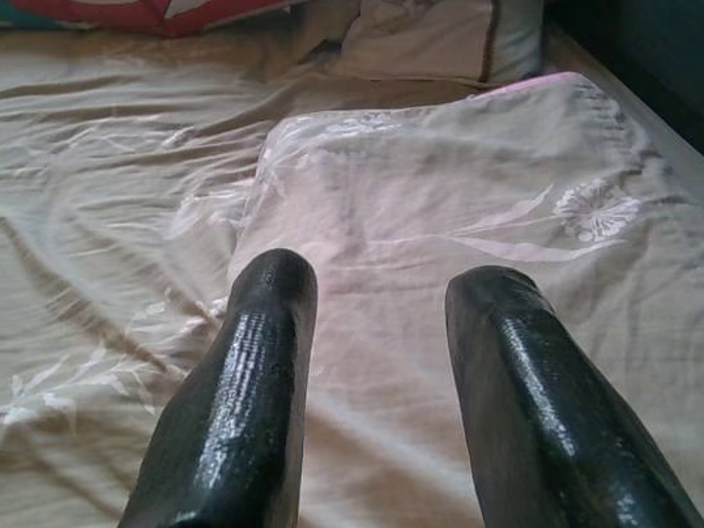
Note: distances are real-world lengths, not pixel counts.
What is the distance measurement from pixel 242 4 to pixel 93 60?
0.814ft

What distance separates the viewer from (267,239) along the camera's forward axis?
0.42 meters

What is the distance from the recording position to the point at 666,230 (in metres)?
0.37

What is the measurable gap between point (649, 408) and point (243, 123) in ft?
1.88

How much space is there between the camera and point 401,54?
0.75 metres

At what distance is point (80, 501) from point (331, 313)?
0.721ft

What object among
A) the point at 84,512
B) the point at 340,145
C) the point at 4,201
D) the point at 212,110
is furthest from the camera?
the point at 212,110

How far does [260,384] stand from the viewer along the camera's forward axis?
2.45 inches

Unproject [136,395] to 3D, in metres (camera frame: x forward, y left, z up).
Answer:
(0.404, 0.168, -0.102)

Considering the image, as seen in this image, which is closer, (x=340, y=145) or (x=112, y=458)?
(x=112, y=458)

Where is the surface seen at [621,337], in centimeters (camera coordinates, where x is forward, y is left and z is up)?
(31.8, -16.3, -4.5)

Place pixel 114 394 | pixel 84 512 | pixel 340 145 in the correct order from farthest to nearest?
pixel 340 145, pixel 114 394, pixel 84 512

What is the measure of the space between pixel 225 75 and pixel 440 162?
45.3cm

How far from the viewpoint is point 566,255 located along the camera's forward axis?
1.200ft

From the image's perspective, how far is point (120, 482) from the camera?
1.202 feet

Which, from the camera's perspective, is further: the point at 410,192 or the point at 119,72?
the point at 119,72

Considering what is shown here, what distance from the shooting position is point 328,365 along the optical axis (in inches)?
12.50

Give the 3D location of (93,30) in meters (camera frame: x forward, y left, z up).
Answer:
(0.845, 0.426, 0.384)

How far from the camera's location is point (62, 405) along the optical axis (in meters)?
0.40

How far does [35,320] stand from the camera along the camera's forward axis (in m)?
0.47

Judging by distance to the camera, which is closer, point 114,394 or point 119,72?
point 114,394

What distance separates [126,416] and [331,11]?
2.034 ft

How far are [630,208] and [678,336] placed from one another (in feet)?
0.37
